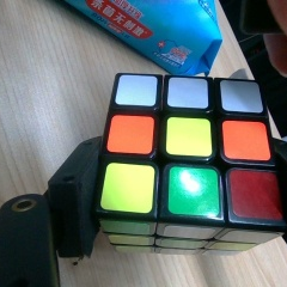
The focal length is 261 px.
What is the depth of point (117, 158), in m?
0.072
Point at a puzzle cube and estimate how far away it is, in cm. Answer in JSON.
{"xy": [188, 151], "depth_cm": 7.3}
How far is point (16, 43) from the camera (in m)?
0.155
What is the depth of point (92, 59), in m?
0.198
